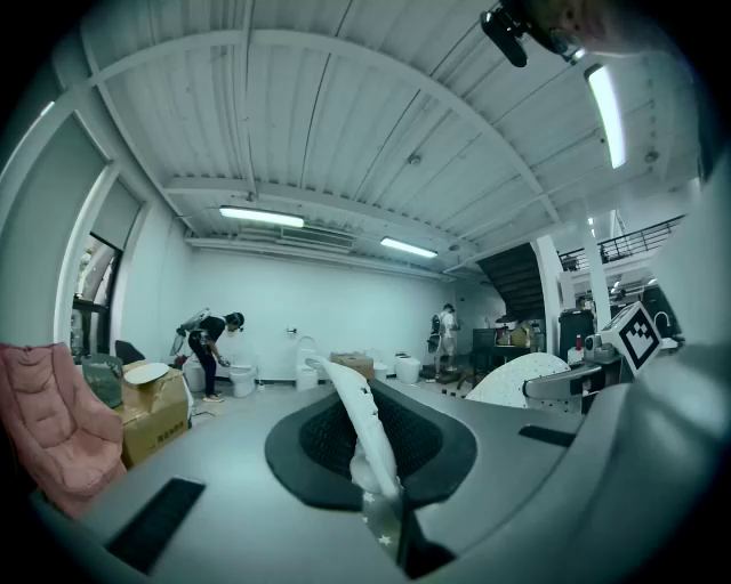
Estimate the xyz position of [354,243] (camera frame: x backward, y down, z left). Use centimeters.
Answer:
(-364.9, -106.9, 20.5)

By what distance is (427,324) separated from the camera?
4.61 m

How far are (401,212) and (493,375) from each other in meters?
2.77

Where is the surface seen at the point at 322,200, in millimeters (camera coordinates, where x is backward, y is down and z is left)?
(-2133, -1252, 557)

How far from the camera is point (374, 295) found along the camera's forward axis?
4.10 meters

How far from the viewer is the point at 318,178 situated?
1918 millimetres

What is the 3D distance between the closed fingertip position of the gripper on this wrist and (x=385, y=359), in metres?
4.15

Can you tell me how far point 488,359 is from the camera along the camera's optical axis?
286.3 centimetres

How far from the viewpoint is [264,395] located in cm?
236.0

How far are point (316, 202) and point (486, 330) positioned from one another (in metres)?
3.92

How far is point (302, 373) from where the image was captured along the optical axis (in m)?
2.53

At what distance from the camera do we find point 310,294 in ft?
11.55

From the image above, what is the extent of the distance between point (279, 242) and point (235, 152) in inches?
68.14

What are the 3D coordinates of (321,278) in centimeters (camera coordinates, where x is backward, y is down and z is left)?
(-368.1, -30.4, 92.3)

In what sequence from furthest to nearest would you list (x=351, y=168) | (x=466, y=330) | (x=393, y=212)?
(x=466, y=330) > (x=393, y=212) > (x=351, y=168)

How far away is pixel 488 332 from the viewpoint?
3121 millimetres

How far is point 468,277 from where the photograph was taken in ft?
15.39

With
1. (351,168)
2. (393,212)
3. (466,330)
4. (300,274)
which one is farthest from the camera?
(466,330)

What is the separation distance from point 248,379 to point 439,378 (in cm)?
374.6

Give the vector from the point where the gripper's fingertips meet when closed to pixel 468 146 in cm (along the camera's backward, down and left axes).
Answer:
(-121.8, -160.0, -109.4)

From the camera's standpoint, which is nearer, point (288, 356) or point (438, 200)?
point (438, 200)

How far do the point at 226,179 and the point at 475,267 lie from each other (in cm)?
538.6

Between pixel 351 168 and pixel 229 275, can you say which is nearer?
pixel 351 168

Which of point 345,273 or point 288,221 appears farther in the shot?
point 345,273

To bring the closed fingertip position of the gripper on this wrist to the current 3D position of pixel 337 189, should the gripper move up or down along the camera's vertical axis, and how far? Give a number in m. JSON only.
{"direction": "up", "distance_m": 1.453}

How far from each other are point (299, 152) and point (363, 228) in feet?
5.72

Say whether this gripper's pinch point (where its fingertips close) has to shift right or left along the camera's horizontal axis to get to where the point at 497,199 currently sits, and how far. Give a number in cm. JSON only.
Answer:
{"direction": "right", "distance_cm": 195.5}
